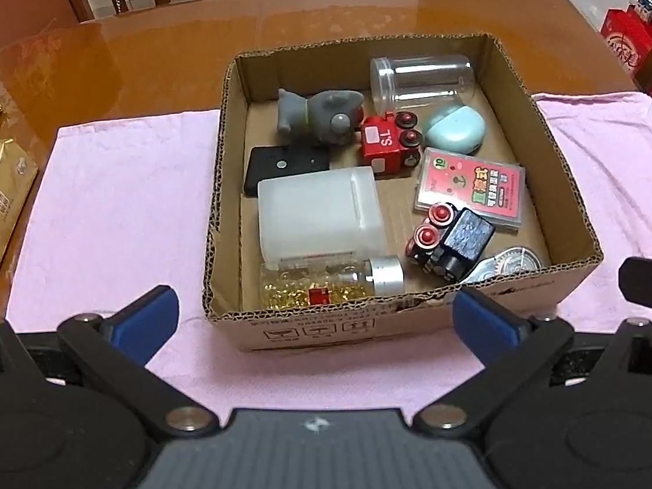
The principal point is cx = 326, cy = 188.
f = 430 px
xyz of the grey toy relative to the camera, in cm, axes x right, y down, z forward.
0.1, -5.7, 34.5
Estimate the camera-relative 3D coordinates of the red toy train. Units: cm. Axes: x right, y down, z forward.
5.7, -3.4, 33.8
